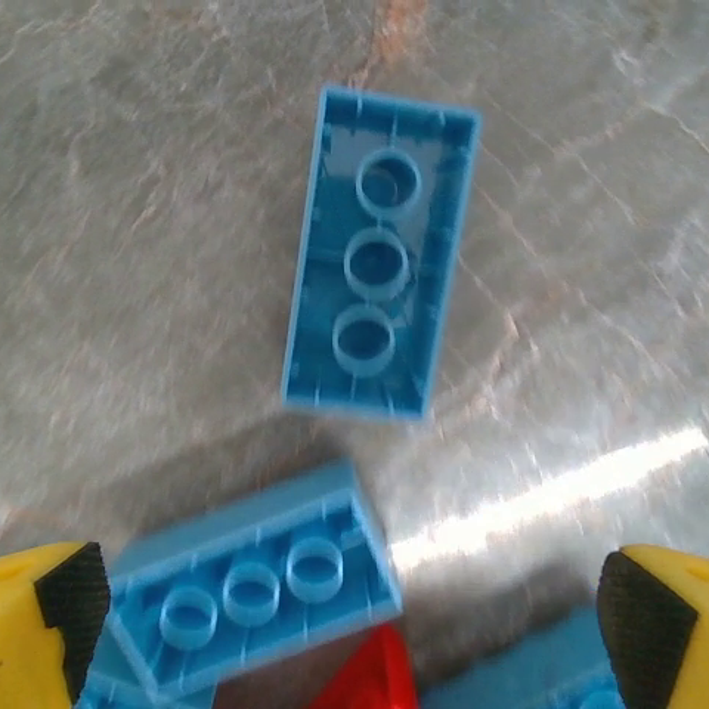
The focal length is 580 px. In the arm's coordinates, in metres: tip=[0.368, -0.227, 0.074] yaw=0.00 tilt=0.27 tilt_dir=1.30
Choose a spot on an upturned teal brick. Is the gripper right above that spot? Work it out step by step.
Upturned teal brick: at (380, 250)
Where the gripper would land: (341, 476)
Offset right in the image ≈ 0.009 m
Offset up in the image ≈ 0.050 m
Image right, in the arm's axes = (cos(yaw), sin(yaw)) = (cos(0.00), sin(0.00)) = (1.000, 0.000)
Image up, in the arm's axes = (-sin(yaw), cos(yaw)) = (0.000, 1.000)
Move = offset right * image right + offset up * image up = 0.009 * (1.000, 0.000) + 0.050 * (0.000, 1.000) = (0.009, 0.050) m
Target = tip + move = (0.368, -0.227) + (0.009, 0.050) = (0.377, -0.177) m
Distance to move = sqrt(0.009^2 + 0.050^2) = 0.051 m
Lined up (within 0.02 m)? 0.051 >= 0.02, so no
